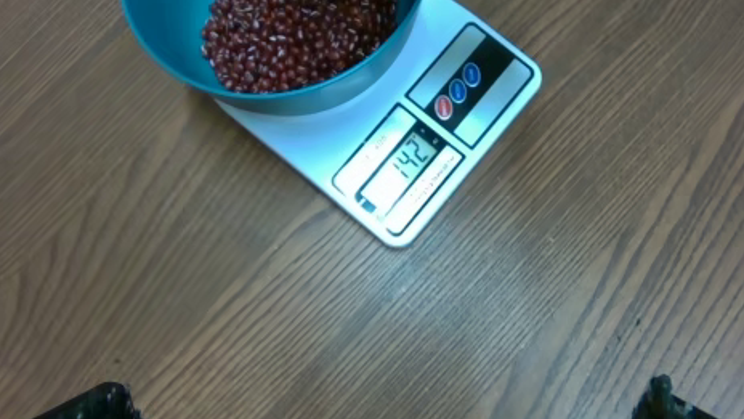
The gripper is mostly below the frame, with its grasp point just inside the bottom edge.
the scale near (428, 132) less than 150 millimetres from the end effector fingertips
(A) Yes
(B) No

(B) No

